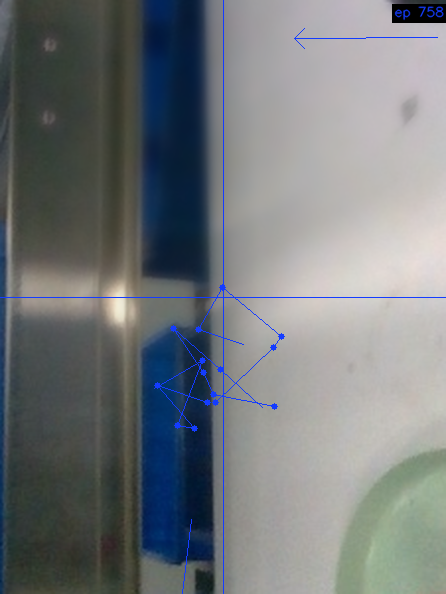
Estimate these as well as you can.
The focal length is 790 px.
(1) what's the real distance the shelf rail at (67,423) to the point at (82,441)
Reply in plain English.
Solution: Somewhere around 1.6cm.
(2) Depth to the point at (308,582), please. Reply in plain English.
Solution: About 51.2cm from the camera.
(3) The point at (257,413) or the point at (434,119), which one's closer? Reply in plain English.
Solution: That's the point at (434,119).
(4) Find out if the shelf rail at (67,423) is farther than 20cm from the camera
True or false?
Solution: true
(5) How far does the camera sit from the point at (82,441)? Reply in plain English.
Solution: Looks like 54.7cm.
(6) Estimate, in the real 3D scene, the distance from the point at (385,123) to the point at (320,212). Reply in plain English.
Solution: Roughly 7.4cm.
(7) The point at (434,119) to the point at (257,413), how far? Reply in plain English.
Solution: 23.9cm or so.
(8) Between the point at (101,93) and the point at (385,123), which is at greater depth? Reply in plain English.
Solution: The point at (101,93) is the farther one.
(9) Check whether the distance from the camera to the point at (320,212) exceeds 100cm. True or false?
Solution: false
